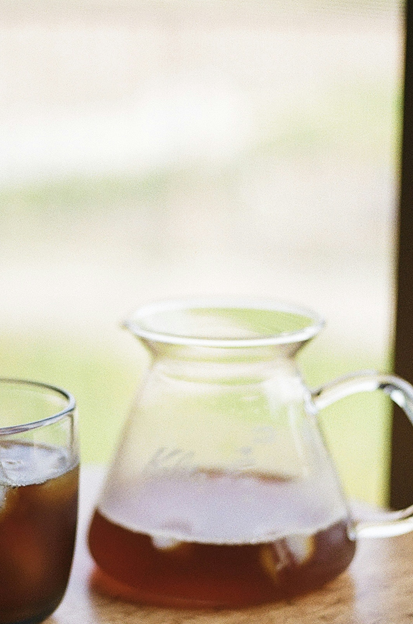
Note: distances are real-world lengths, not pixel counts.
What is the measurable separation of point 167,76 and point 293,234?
43 cm

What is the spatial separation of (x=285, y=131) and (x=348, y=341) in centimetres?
49

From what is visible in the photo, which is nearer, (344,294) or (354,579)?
(354,579)

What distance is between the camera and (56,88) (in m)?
2.34

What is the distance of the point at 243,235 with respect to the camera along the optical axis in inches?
93.9

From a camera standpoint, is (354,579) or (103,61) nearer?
(354,579)

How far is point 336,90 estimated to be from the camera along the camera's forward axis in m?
2.30

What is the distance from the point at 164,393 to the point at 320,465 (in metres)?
0.11

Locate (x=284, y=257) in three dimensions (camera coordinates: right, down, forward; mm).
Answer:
(168, -118, 2334)

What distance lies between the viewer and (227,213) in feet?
7.97

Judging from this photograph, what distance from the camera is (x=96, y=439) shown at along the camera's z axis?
7.87 feet

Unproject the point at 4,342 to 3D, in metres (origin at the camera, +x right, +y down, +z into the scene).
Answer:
(-0.49, 0.07, 2.56)

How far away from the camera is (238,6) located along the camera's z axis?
2.13 meters

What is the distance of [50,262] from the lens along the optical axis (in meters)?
2.62

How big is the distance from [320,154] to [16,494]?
185 centimetres

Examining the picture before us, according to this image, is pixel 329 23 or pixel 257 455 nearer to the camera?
pixel 257 455

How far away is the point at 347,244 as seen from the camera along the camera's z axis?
225 centimetres

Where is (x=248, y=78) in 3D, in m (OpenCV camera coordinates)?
(0.09, -0.48, 2.25)

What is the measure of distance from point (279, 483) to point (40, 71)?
5.87 feet

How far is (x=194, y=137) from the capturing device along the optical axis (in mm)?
2366

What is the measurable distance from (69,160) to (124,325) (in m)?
1.83
